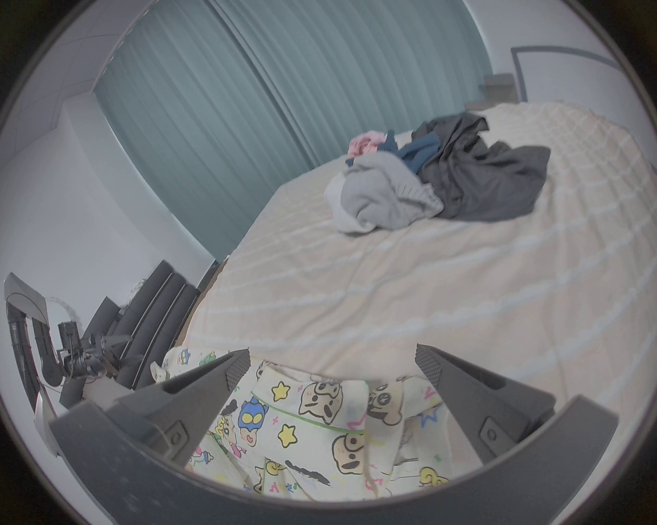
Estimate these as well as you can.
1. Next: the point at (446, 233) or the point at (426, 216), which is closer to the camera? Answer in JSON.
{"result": "point at (446, 233)"}
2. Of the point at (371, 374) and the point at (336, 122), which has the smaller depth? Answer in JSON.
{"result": "point at (371, 374)"}
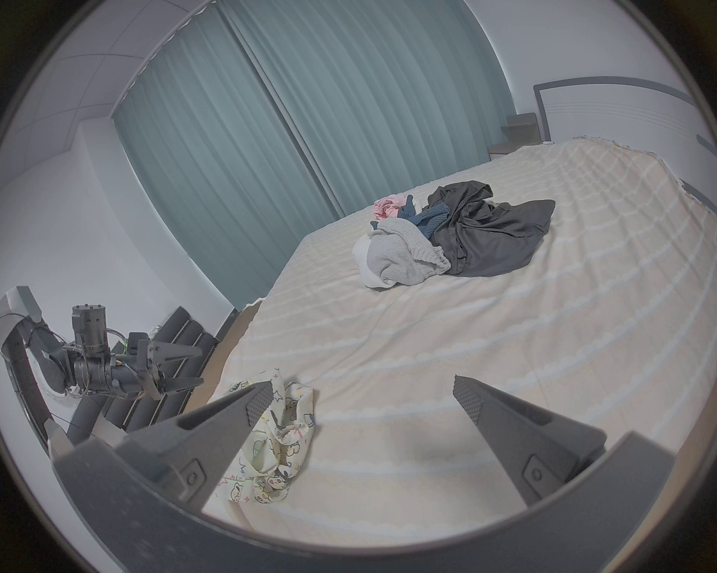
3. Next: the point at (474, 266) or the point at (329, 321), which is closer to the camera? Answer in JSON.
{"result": "point at (474, 266)"}
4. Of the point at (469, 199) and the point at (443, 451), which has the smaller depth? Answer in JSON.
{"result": "point at (443, 451)"}
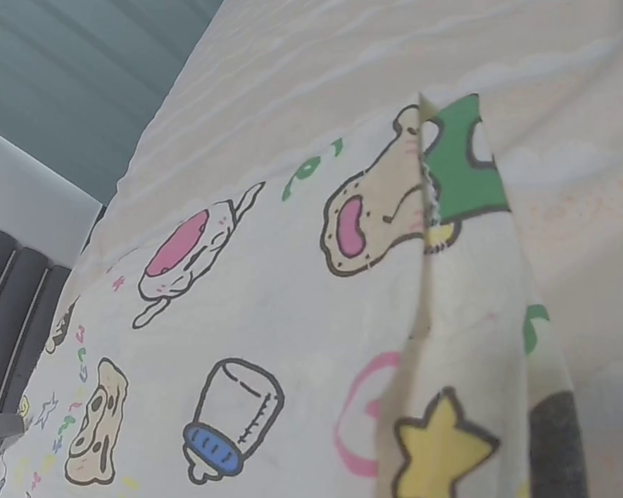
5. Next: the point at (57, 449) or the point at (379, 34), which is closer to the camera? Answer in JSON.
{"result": "point at (57, 449)"}
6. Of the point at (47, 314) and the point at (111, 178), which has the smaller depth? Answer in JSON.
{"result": "point at (47, 314)"}
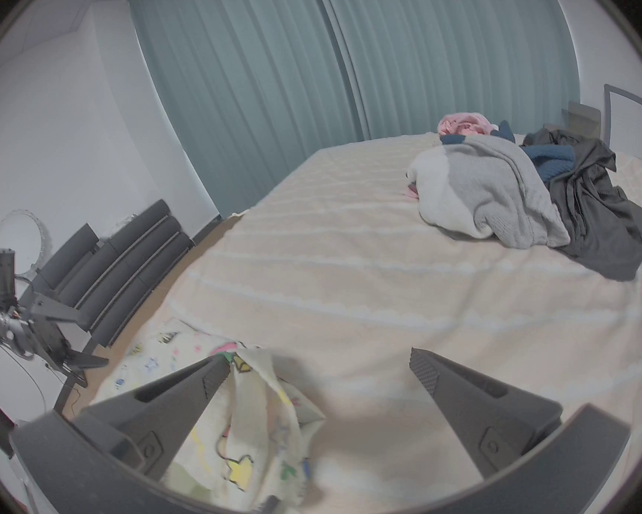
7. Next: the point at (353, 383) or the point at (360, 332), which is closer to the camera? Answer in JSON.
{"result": "point at (353, 383)"}
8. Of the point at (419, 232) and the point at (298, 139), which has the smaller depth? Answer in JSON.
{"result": "point at (419, 232)"}
